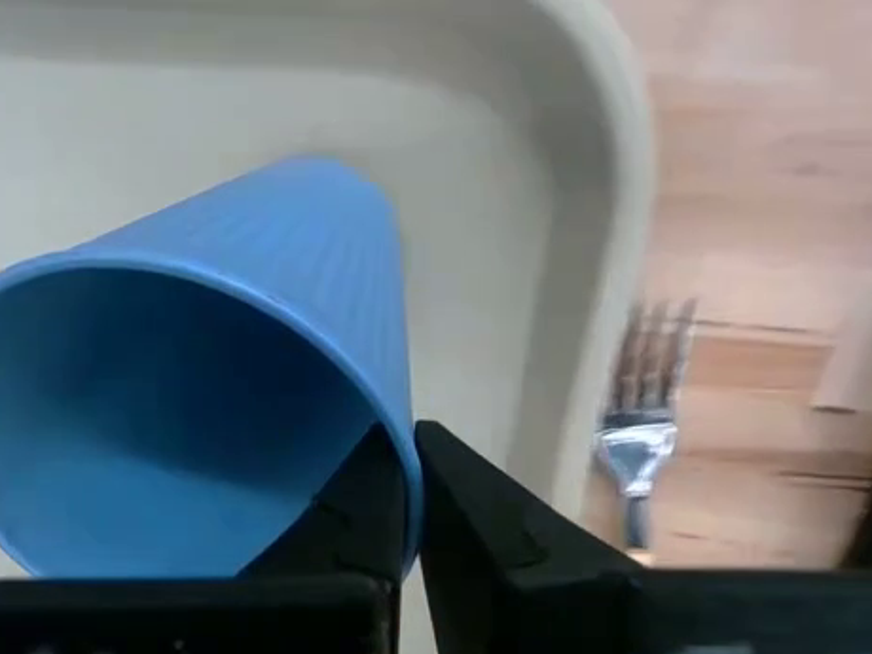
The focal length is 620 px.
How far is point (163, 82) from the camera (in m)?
0.186
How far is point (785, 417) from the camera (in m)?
0.194
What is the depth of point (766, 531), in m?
0.205
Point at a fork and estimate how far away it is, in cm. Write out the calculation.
Pixel: (635, 435)
Edge pixels: (603, 419), (675, 433)
Span in pixels = √((675 − 603)² + (433 − 419)²) = 73 px
Real span ≈ 2.5 cm
Depth = focal length × real span / span in pixels = 620 × 2.5 / 73 = 21.2 cm
